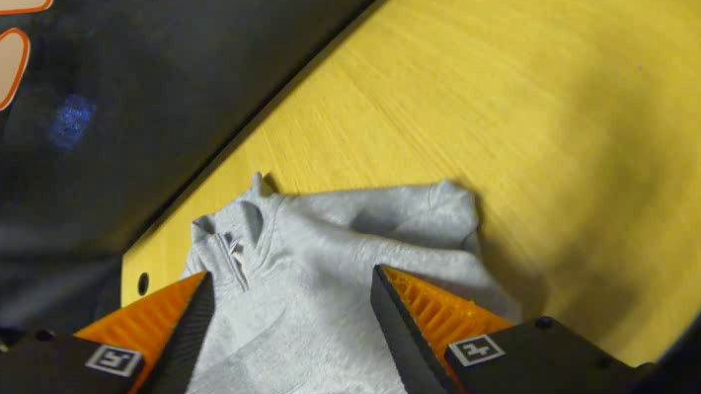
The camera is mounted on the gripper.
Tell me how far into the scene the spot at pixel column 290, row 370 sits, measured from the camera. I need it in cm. 20.9 cm
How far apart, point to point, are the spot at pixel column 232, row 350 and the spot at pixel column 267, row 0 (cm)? 40.3 cm
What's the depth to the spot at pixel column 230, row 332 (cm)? 26.5 cm
